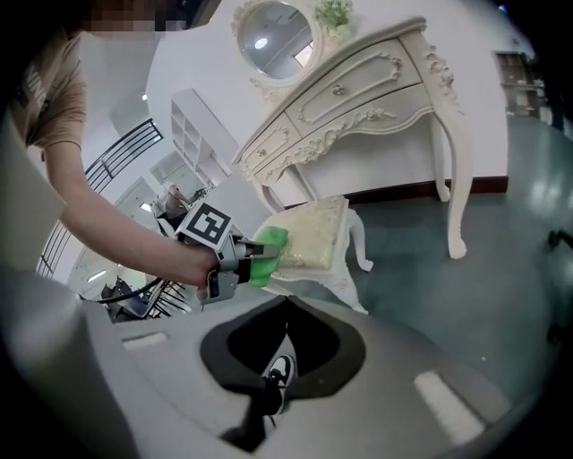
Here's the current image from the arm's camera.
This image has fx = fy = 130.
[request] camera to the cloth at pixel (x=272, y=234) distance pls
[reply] Somewhere near 0.316m.
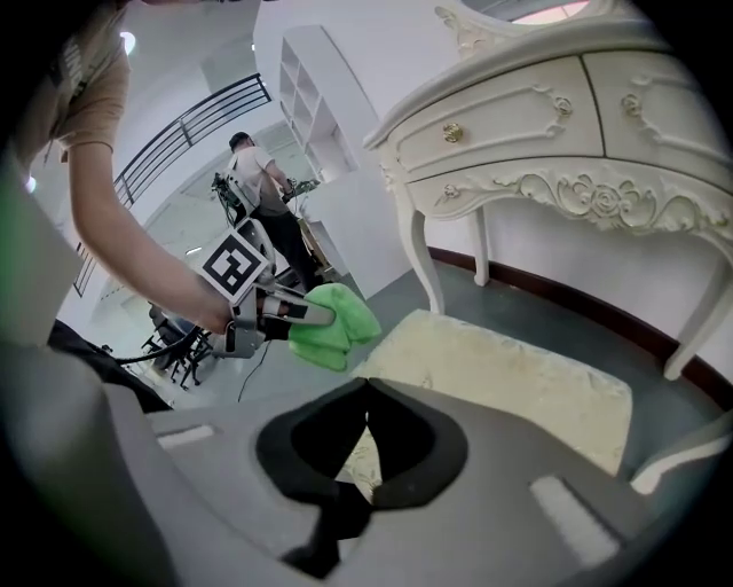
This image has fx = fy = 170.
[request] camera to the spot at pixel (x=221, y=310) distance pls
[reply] Somewhere near 0.176m.
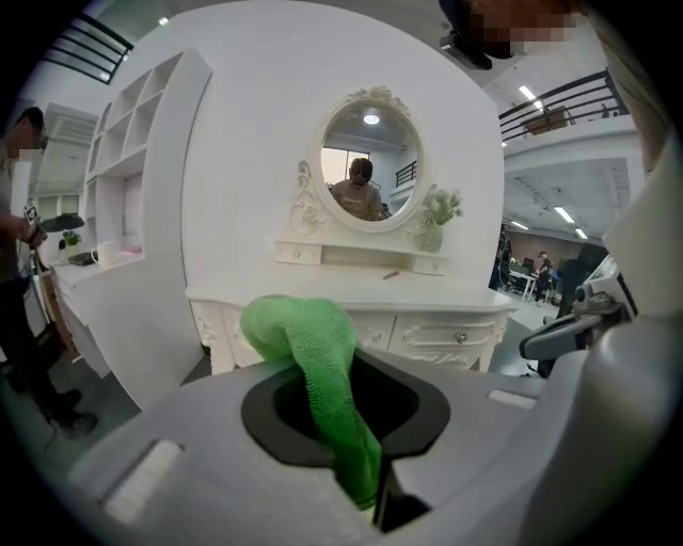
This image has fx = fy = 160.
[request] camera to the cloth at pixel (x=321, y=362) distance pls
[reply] Somewhere near 0.074m.
